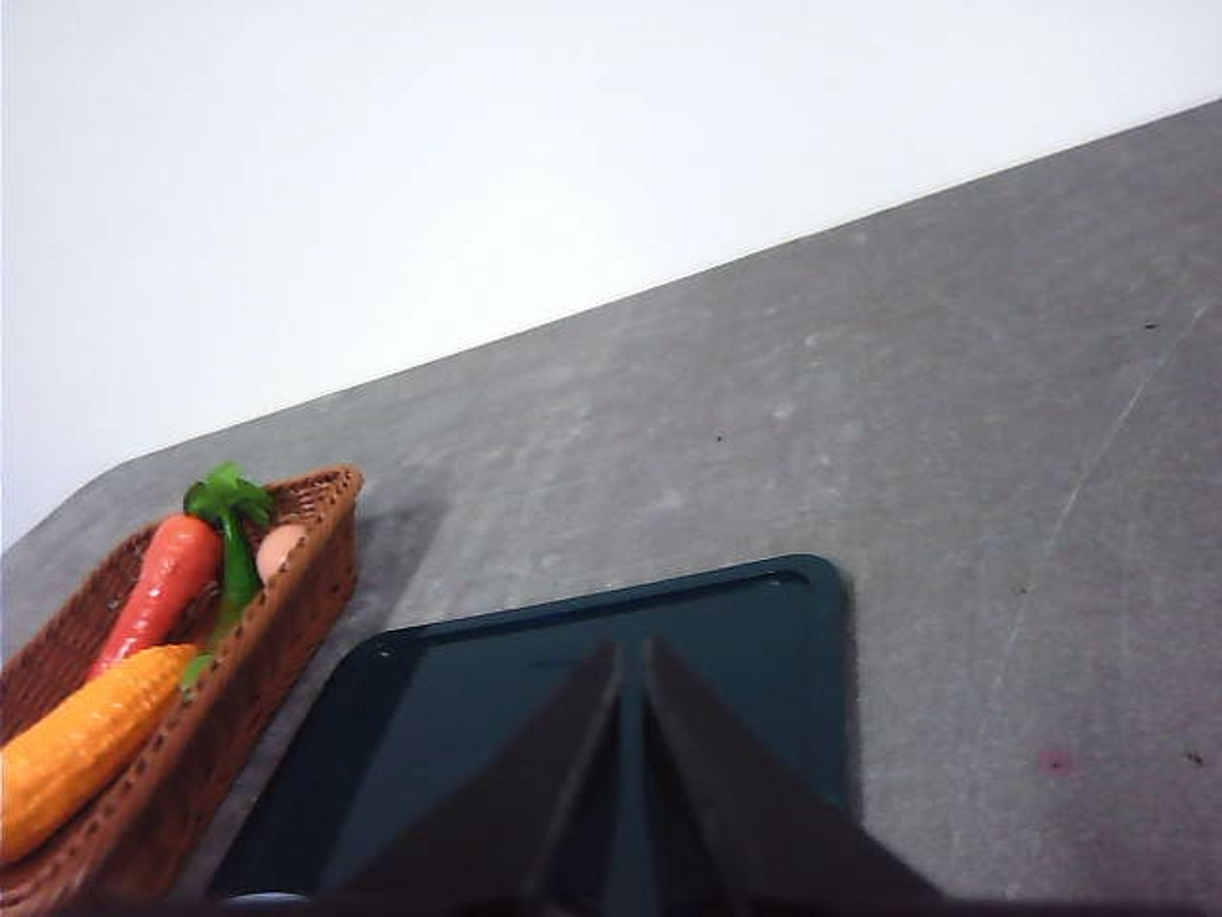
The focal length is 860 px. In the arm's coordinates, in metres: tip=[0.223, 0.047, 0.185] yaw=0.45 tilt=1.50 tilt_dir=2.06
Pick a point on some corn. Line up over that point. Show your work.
Corn: pixel (86, 738)
Spot straight below the gripper: below the picture
Offset right in the picture ≈ -0.343 m
Offset up in the picture ≈ 0.226 m
Picture right, in the arm's axes = (cos(yaw), sin(yaw)) = (cos(0.45), sin(0.45)) = (0.900, 0.435)
Picture up, in the arm's axes = (-sin(yaw), cos(yaw)) = (-0.435, 0.900)
Move = offset right × picture right + offset up × picture up = -0.343 × (0.900, 0.435) + 0.226 × (-0.435, 0.900) = (-0.407, 0.054) m
New position = tip + move = (0.223, 0.047) + (-0.407, 0.054) = (-0.184, 0.101) m
Length of the move = √((-0.407)² + 0.054²) = 0.411 m
Lined up before moving (within 0.02 m)? 0.411 ≥ 0.02, so no
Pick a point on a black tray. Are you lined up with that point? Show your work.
Black tray: pixel (762, 631)
Spot straight below the gripper: below the picture
Offset right in the picture ≈ -0.010 m
Offset up in the picture ≈ 0.189 m
Picture right, in the arm's axes = (cos(yaw), sin(yaw)) = (cos(0.45), sin(0.45)) = (0.900, 0.435)
Picture up, in the arm's axes = (-sin(yaw), cos(yaw)) = (-0.435, 0.900)
Move = offset right × picture right + offset up × picture up = -0.010 × (0.900, 0.435) + 0.189 × (-0.435, 0.900) = (-0.091, 0.166) m
New position = tip + move = (0.223, 0.047) + (-0.091, 0.166) = (0.132, 0.213) m
Length of the move = √((-0.091)² + 0.166²) = 0.189 m
Lined up (within 0.02 m)? 0.189 ≥ 0.02, so no
